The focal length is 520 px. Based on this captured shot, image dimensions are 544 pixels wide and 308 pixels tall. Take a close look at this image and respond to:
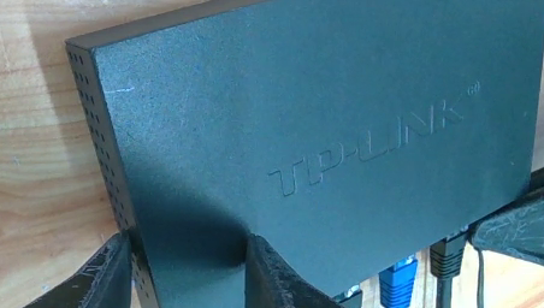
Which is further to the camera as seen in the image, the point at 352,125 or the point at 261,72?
the point at 352,125

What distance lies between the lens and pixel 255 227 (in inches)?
5.77

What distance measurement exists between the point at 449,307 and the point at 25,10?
21.5cm

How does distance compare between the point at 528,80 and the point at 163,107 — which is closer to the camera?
the point at 163,107

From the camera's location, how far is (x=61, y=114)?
0.133 metres

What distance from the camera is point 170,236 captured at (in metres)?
0.132

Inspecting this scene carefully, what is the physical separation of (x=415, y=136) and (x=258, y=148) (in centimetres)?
6.0

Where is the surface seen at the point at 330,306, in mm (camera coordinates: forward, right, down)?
(95, 10, 28)

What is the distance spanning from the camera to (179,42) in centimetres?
12.0

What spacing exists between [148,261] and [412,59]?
0.098 meters

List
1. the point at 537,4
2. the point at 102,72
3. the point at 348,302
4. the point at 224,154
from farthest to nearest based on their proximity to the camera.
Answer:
the point at 348,302
the point at 537,4
the point at 224,154
the point at 102,72

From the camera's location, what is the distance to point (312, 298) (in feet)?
0.322

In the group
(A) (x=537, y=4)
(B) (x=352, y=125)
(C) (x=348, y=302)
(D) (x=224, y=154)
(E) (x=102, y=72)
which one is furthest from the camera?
(C) (x=348, y=302)

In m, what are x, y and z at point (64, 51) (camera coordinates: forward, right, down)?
(0.130, -0.054, -0.027)

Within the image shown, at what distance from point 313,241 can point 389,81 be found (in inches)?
2.06

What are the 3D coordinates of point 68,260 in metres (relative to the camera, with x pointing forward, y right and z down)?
(0.145, -0.060, 0.031)

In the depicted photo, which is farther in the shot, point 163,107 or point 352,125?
point 352,125

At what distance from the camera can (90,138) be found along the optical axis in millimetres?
140

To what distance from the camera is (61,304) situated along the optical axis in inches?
3.42

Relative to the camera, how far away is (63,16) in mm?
128

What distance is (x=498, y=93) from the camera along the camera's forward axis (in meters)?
0.193

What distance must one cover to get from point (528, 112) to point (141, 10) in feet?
0.479
